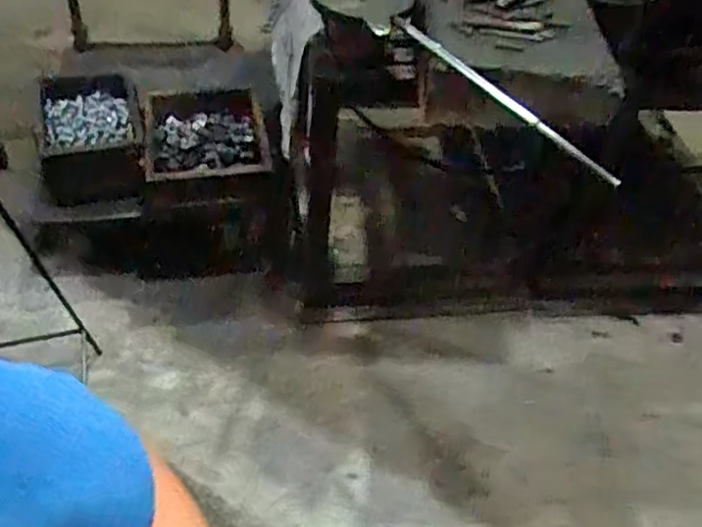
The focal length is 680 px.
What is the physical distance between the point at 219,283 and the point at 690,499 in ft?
4.219

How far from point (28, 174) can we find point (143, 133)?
37.3 cm

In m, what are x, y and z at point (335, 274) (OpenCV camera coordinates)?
(-0.046, 0.032, 2.047)

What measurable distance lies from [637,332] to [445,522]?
80.9cm

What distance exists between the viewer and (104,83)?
1872 millimetres

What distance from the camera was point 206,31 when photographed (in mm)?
2243

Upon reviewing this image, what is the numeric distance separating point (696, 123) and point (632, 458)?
91.0cm

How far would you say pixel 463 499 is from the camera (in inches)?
61.11

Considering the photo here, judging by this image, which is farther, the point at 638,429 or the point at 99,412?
the point at 638,429

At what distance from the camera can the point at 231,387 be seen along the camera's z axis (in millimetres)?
1594

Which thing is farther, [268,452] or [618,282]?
[618,282]

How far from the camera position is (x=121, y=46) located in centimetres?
239.2

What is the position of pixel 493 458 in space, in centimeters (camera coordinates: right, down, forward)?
(34.3, 46.9, 163.7)

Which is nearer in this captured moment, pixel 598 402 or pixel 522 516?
pixel 522 516

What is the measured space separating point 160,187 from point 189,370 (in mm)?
484

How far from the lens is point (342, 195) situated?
1914mm

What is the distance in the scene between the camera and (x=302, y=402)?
1.690 m

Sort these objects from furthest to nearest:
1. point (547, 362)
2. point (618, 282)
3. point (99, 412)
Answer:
point (618, 282) > point (547, 362) > point (99, 412)

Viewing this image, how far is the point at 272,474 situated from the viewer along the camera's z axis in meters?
1.485

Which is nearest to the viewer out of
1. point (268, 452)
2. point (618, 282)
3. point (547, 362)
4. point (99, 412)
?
point (99, 412)

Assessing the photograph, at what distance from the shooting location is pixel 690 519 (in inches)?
61.08

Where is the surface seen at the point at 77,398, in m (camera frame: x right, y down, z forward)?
(-0.141, 0.070, 0.350)

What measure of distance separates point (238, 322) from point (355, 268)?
397 millimetres
